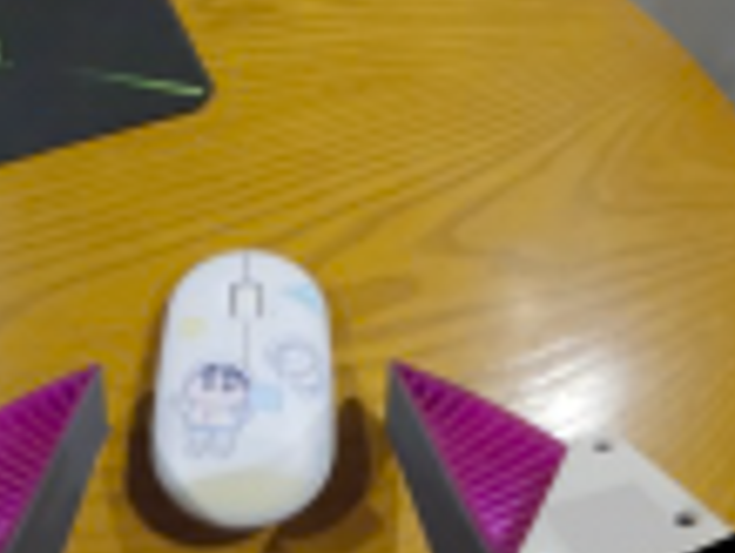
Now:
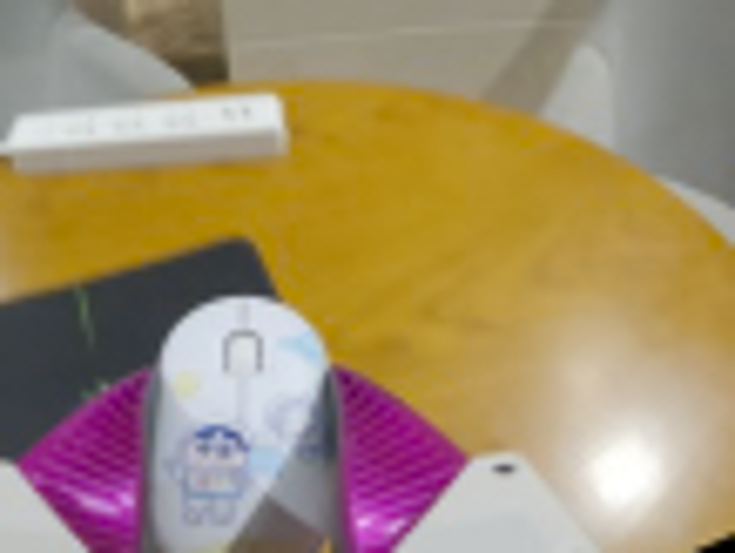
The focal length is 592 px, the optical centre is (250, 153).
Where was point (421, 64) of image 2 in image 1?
out of view
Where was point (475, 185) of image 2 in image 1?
out of view
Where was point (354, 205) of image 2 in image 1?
out of view
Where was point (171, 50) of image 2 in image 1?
out of view
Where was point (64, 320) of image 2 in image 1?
out of view
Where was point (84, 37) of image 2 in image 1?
out of view
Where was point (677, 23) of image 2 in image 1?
out of view
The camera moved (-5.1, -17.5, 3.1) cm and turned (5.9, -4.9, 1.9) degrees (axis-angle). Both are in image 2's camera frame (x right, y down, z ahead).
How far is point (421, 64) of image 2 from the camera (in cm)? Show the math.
In image 1: out of view, so can't triangulate
Estimated depth ≈ 103.7 cm
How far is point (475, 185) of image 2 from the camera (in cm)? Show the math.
In image 1: out of view, so can't triangulate
Estimated depth ≈ 44.5 cm
